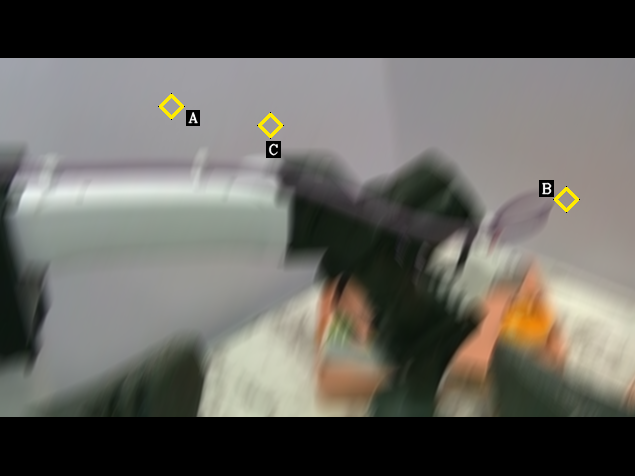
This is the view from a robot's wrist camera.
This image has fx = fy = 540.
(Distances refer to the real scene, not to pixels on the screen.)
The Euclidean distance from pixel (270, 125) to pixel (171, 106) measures 6in.
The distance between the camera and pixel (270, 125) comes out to 34in.
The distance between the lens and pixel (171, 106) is 30in.
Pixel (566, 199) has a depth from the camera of 31in.
